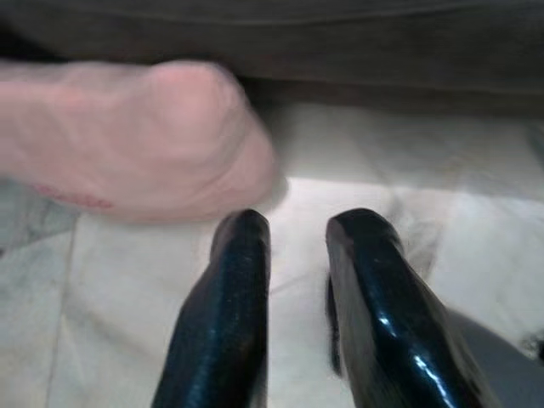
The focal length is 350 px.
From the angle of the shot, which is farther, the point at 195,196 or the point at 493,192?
the point at 493,192

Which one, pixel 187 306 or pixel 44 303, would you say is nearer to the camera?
pixel 187 306

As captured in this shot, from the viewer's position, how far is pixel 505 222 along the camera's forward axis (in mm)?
565

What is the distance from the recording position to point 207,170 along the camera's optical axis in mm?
401

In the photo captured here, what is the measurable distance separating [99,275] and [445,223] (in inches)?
25.21

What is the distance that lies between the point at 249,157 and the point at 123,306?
409 millimetres

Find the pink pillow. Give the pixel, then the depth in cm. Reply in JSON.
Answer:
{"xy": [128, 135], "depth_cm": 36.1}

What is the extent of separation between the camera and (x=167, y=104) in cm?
32.9

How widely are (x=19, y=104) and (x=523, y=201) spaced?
2.384ft

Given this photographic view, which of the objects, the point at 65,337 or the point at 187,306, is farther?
the point at 65,337

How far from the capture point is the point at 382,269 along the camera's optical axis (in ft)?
0.22

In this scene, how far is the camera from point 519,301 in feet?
1.76

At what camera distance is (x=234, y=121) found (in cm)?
38.1

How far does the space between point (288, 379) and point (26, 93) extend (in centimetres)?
55.3

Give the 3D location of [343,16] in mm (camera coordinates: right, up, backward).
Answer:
(59, 160, -294)

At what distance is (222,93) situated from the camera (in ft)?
1.14

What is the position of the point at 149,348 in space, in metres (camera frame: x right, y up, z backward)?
(-0.230, -0.266, -0.622)

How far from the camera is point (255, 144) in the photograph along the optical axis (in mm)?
436
